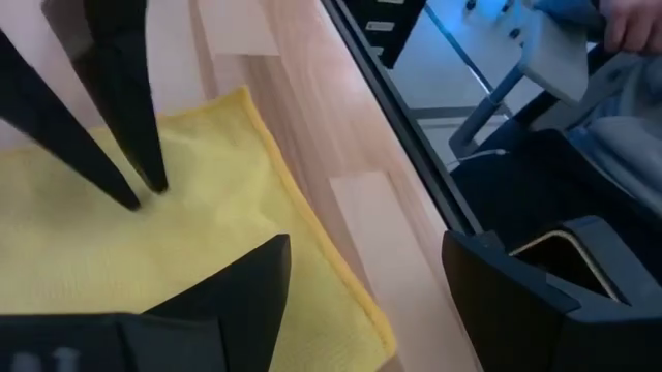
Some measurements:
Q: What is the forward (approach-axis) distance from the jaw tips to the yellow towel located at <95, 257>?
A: 1.4 centimetres.
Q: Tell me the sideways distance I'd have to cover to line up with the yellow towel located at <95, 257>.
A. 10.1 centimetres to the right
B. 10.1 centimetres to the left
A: B
